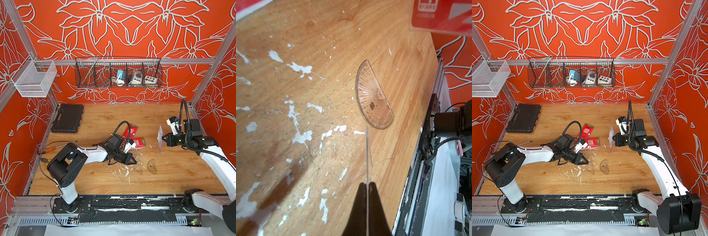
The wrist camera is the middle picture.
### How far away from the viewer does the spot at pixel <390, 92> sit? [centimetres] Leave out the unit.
21.6

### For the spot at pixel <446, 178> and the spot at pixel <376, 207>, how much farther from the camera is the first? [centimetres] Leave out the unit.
37.1

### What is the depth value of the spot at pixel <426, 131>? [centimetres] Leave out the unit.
31.2

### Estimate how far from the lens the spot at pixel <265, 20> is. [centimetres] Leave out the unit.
10.3

